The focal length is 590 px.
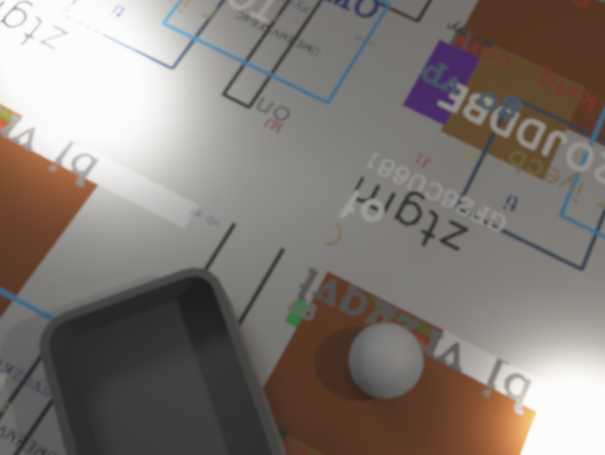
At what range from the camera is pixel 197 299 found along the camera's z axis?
34.6cm

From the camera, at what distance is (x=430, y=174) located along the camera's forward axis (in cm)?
37.4

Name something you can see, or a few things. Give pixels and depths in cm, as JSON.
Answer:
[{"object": "tray", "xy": [159, 410], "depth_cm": 32.4}, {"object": "ball", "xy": [386, 360], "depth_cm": 29.4}]

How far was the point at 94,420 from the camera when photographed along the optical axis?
0.32 metres

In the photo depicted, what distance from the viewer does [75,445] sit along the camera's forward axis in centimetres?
29.1

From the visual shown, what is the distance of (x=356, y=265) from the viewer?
354mm

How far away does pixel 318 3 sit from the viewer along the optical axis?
0.42 m

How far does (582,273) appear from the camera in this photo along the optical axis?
349mm

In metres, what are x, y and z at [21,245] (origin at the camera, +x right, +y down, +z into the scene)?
(-0.162, 0.011, 0.363)

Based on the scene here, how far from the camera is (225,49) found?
410mm
